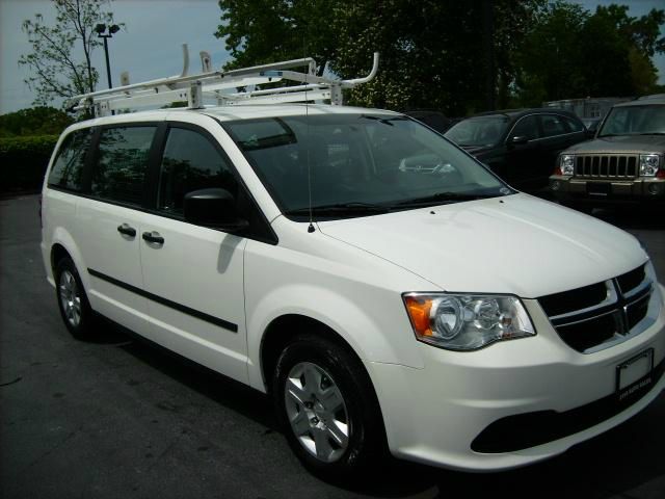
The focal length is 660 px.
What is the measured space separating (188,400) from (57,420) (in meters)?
0.79

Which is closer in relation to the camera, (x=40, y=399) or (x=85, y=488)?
(x=85, y=488)

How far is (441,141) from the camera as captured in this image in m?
4.49

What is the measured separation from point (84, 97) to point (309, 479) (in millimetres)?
4132

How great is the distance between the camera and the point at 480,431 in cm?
259

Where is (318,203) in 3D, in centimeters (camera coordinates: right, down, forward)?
(-7, -24, 340)

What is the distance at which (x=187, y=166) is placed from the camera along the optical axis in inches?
157

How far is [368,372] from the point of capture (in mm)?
2783

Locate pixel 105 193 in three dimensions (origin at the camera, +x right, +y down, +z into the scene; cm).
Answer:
(-163, -40, 477)

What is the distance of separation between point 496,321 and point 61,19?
23.6 meters

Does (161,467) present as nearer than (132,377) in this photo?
Yes

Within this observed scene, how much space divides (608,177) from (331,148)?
20.7ft

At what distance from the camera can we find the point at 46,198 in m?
5.73

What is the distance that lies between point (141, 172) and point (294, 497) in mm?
2352

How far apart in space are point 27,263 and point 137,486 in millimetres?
7067

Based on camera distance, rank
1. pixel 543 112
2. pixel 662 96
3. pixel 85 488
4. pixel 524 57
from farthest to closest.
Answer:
pixel 524 57 → pixel 543 112 → pixel 662 96 → pixel 85 488

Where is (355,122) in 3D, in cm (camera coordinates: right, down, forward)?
(15, -80, 418)

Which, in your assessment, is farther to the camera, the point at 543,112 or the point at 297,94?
the point at 543,112

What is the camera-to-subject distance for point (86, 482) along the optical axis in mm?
3295

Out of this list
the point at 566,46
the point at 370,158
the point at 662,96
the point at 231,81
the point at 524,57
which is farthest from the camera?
the point at 566,46

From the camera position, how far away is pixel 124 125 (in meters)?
4.76

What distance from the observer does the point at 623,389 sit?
113 inches

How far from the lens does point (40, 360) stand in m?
5.21
